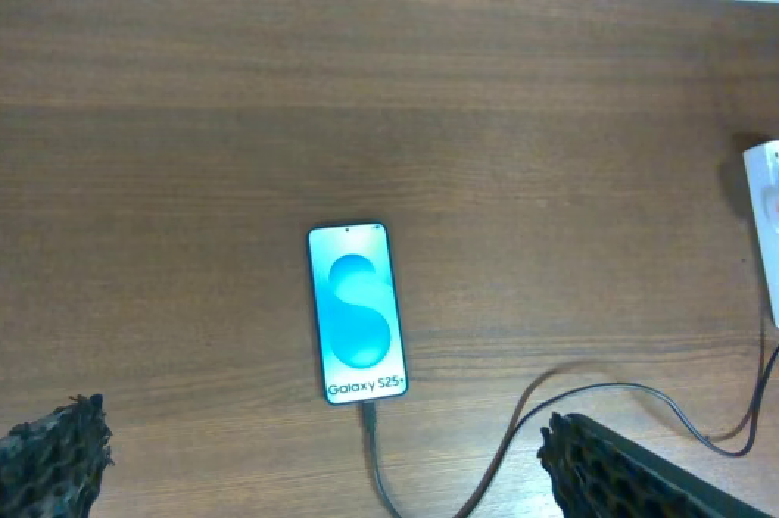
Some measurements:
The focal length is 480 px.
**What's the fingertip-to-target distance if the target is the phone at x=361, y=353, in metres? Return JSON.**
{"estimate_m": 0.335}

